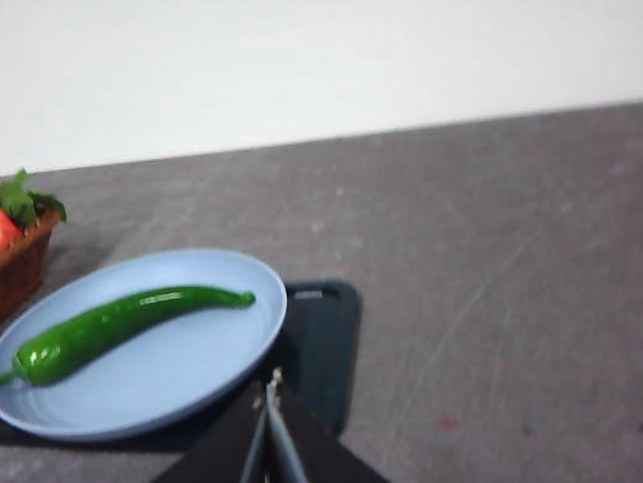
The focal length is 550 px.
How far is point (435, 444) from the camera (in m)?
0.27
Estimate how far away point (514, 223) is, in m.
0.45
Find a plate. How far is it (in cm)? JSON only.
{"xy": [178, 365], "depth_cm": 35.9}
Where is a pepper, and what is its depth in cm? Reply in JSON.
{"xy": [48, 358], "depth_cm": 35.1}
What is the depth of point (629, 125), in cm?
57.5
